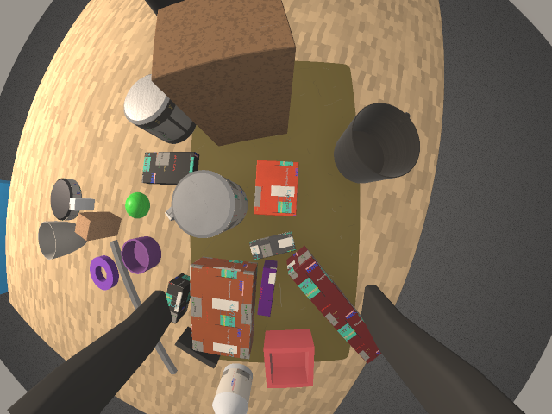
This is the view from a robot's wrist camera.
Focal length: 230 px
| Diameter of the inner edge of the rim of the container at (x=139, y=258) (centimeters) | 5.1 |
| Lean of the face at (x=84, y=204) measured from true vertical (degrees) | 0 |
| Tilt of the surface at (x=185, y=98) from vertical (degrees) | 0 |
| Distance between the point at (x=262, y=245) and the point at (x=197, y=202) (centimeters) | 12.1 |
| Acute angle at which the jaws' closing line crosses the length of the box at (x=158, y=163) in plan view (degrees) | 6 |
